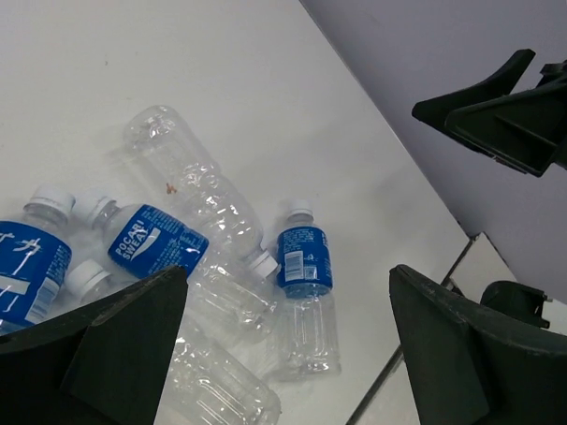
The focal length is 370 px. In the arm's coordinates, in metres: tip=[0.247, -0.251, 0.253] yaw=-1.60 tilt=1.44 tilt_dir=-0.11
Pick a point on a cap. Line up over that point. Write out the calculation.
Cap: pixel (50, 196)
Where the gripper would land: (150, 364)
Gap right in the image ≈ -0.112 m
Gap up in the image ≈ 0.115 m
Image right, in the arm's axes = (cos(yaw), sin(yaw)) = (cos(-1.60), sin(-1.60)) = (-0.029, -1.000)
Image up, in the arm's axes = (-sin(yaw), cos(yaw)) = (1.000, -0.029)
Move = gap right × image right + gap up × image up = -0.112 × (-0.029, -1.000) + 0.115 × (1.000, -0.029) = (0.118, 0.109) m
Goal = tip + move = (0.247, -0.251) + (0.118, 0.109) = (0.365, -0.142) m
Length of the move = √(0.118² + 0.109²) = 0.161 m
Lined up already (within 0.02 m)? 0.161 ≥ 0.02, so no
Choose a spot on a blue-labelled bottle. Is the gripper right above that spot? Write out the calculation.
Blue-labelled bottle: pixel (306, 339)
Where the gripper would land: (150, 364)
Gap right in the image ≈ 0.170 m
Gap up in the image ≈ 0.045 m
Image right, in the arm's axes = (cos(yaw), sin(yaw)) = (cos(-1.60), sin(-1.60)) = (-0.029, -1.000)
Image up, in the arm's axes = (-sin(yaw), cos(yaw)) = (1.000, -0.029)
Move = gap right × image right + gap up × image up = 0.170 × (-0.029, -1.000) + 0.045 × (1.000, -0.029) = (0.040, -0.171) m
Goal = tip + move = (0.247, -0.251) + (0.040, -0.171) = (0.287, -0.422) m
Length of the move = √(0.040² + (-0.171)²) = 0.176 m
Lined up (within 0.02 m)? 0.176 ≥ 0.02, so no
